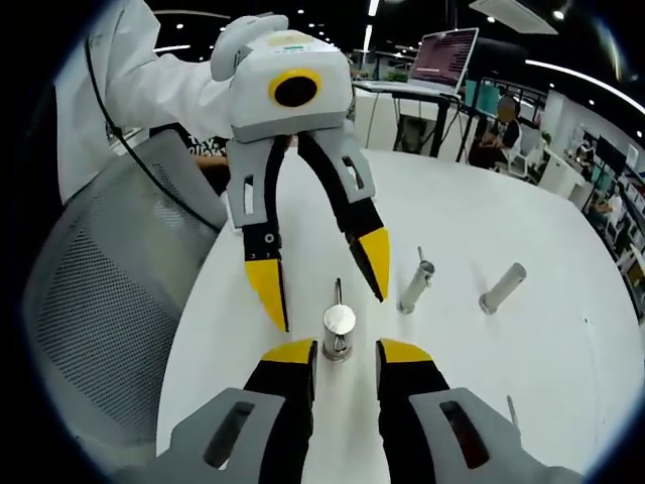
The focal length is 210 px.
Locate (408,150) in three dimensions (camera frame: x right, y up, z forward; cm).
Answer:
(76.8, 101.8, 202.2)

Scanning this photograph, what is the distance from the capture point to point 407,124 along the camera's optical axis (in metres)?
1.84

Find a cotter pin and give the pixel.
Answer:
(339, 292)

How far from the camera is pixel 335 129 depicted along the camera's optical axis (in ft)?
0.45

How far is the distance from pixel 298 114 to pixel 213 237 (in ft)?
0.76

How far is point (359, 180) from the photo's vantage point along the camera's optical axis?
0.14m

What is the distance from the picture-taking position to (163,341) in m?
0.17

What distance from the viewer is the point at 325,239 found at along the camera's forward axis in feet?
0.85

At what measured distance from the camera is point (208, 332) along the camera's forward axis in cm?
16.8

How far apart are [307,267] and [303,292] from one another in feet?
0.11

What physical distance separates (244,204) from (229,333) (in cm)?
12.5

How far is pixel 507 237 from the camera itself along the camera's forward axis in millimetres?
278

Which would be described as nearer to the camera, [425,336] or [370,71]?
[425,336]

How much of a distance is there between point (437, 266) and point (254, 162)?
219mm

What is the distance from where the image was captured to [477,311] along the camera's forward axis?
0.622 feet

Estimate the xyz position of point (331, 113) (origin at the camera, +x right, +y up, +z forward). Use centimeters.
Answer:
(-0.3, 8.3, 11.5)

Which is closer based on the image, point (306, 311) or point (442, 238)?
point (306, 311)

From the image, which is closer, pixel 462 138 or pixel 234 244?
pixel 234 244
